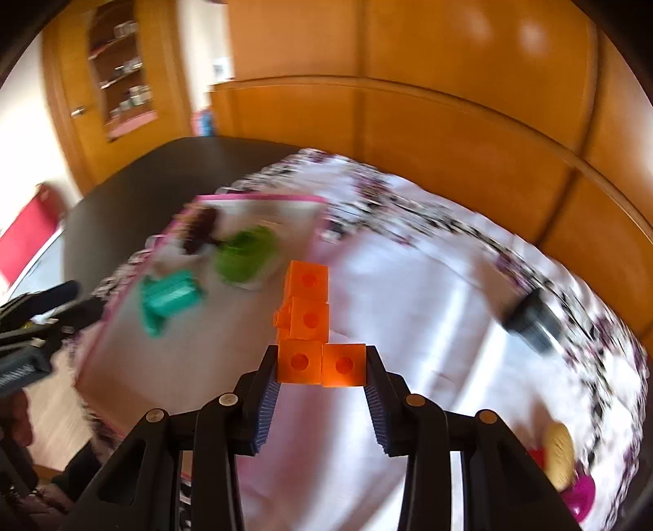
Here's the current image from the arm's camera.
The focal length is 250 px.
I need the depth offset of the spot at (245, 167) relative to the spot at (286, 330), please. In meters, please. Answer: 0.329 m
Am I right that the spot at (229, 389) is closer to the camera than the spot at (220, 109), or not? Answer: yes
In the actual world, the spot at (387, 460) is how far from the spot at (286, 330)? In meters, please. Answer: 0.126 m
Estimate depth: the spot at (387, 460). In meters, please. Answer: 0.144 m
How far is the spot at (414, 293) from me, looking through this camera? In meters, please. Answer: 0.235 m
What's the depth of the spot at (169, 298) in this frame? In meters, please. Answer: 0.205 m
